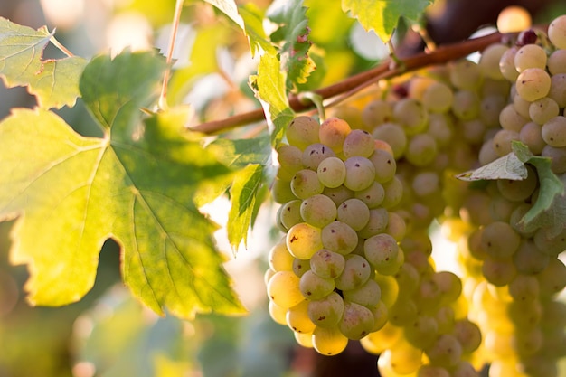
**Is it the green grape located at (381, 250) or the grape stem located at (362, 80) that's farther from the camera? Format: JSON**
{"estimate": "grape stem"}

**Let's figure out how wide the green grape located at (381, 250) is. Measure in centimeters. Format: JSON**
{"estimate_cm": 1.3}

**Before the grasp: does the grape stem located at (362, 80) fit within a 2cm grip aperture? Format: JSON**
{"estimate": true}

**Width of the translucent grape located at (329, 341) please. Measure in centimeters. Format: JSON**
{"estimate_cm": 1.4}

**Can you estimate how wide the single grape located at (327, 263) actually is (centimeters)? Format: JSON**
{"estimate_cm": 1.3}

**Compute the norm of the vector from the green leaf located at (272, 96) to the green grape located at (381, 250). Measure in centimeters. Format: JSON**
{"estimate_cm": 7.9}

